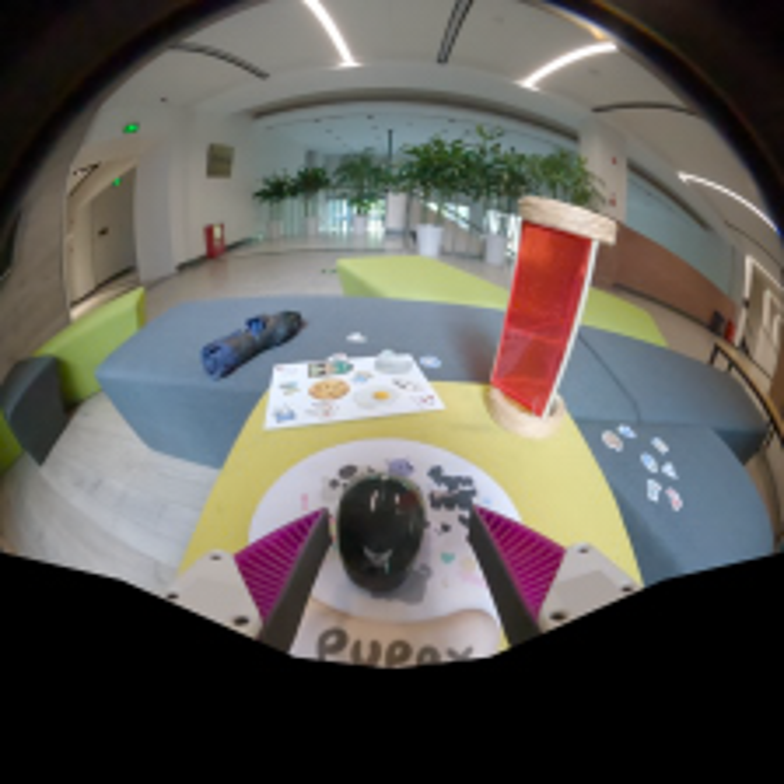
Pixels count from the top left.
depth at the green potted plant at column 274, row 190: 192.3in
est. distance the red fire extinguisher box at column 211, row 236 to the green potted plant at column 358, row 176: 116.5in
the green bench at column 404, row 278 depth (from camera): 41.4in
